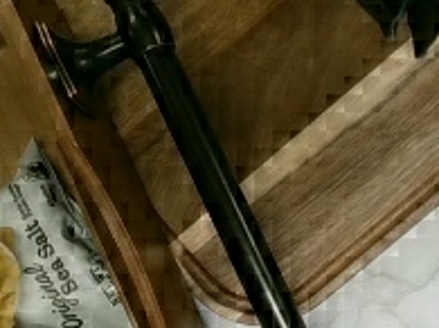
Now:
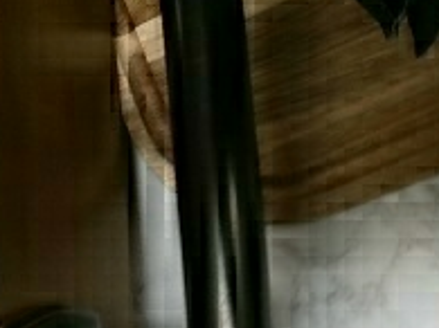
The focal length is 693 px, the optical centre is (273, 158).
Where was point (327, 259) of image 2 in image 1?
[325, 327]
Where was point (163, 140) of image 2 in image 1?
[214, 292]
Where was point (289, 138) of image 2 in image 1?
[287, 270]
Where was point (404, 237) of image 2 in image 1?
[360, 301]
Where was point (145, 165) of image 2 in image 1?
[206, 310]
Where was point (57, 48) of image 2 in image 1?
[163, 273]
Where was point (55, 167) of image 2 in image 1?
out of view
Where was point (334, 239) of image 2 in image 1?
[325, 315]
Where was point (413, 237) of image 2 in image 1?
[365, 299]
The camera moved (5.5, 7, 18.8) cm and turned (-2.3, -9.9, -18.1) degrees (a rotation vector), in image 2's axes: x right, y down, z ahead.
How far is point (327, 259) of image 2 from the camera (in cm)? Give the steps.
Same point in image 1: (325, 327)
Lens distortion: small
Corrected for the turn = (325, 327) rotated by (2.3, 9.9, 18.1) degrees = (393, 328)
Shift in y = 328 - 259 = 69 px
Pixels from centre = 328 - 158 = 170 px
Depth = (focal length * move down - pixels from centre * move ahead) / shift = (693 * 7 - 170 * 18.8) / 69 = (4851 - 3196) / 69 = 1655 / 69 = 24.0 cm
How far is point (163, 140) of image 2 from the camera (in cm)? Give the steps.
Same point in image 1: (214, 292)
Lens distortion: small
Corrected for the turn = (214, 292) rotated by (2.3, 9.9, 18.1) degrees = (298, 257)
Shift in x = 298 - 163 = 135 px
Pixels from centre = 298 - 273 = 25 px
Depth = (focal length * move right - pixels from centre * move ahead) / shift = (693 * 5.5 - 25 * 18.8) / 135 = (3811.5 - 470) / 135 = 3341.5 / 135 = 24.8 cm
